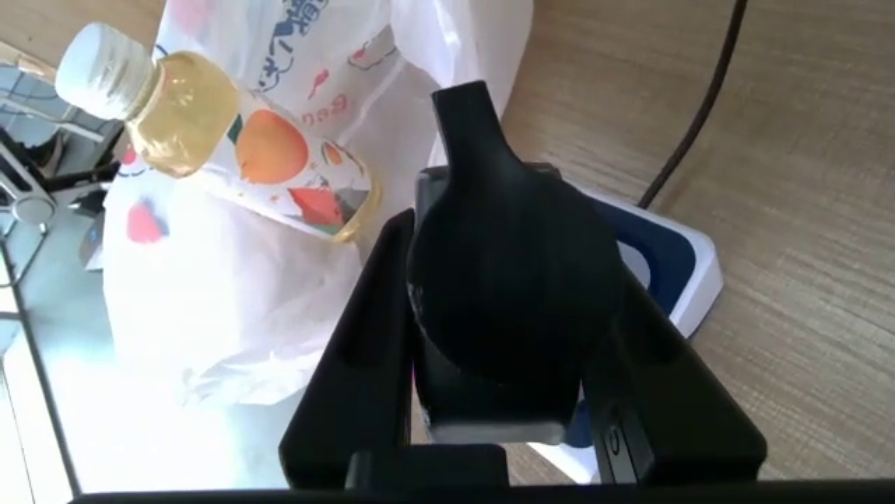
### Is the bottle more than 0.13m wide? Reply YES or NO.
NO.

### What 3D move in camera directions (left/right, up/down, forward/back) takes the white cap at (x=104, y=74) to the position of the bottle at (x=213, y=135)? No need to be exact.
Right 0.03m / down 0.02m / forward 0.03m.

